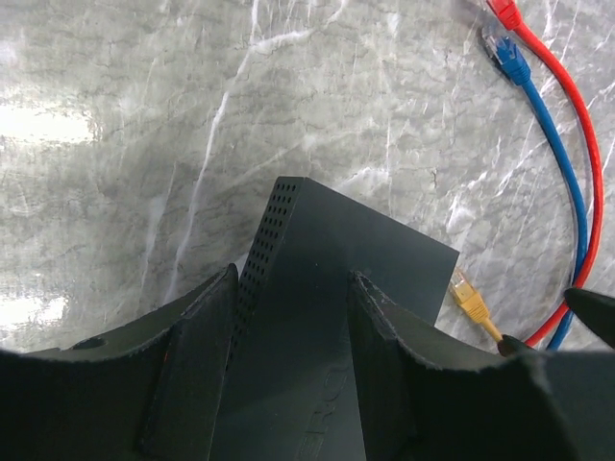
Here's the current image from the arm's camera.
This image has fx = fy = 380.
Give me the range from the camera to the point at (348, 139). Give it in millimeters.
181mm.
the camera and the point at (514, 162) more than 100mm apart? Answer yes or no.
Yes.
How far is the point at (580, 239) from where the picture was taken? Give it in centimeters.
29.4cm.
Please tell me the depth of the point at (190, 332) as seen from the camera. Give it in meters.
0.092m.
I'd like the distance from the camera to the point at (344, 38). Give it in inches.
6.8in.
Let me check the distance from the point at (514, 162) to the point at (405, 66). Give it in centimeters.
10.8cm.
